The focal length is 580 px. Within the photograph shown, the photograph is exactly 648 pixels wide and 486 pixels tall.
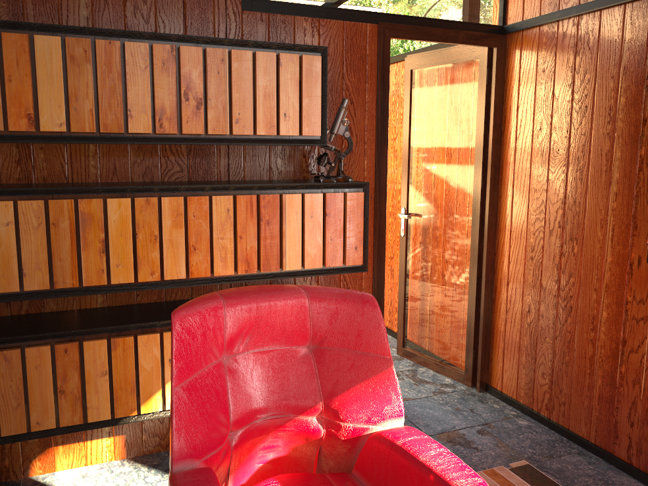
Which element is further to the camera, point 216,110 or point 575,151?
point 575,151

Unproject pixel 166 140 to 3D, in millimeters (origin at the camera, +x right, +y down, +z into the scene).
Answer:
(-578, -375, 2129)

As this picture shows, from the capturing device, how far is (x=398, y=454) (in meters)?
1.38

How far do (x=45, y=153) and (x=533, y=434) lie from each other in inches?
98.0

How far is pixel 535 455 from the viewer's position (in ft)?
8.55

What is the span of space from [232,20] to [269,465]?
1.77 m

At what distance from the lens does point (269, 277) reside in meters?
2.37

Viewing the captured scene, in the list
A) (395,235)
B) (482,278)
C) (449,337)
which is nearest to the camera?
(482,278)

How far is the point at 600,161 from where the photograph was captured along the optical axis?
2516 millimetres

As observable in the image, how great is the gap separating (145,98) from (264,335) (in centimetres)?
102

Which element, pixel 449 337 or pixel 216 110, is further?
pixel 449 337

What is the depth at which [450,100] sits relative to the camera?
331 cm

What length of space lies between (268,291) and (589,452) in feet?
6.18

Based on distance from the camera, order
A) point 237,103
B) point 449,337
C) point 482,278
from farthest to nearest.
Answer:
point 449,337 → point 482,278 → point 237,103

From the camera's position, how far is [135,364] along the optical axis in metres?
2.21

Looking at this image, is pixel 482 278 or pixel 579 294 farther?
pixel 482 278

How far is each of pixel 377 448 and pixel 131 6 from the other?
1.89 m

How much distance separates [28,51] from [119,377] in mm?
1176

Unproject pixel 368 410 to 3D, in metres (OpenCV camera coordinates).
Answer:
(0.12, 0.44, 1.53)

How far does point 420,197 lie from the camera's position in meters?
3.58

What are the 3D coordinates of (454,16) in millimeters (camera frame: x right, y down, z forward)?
(649, -1126, 2896)

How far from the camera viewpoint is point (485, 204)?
3.16 meters

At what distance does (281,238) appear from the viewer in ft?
7.78
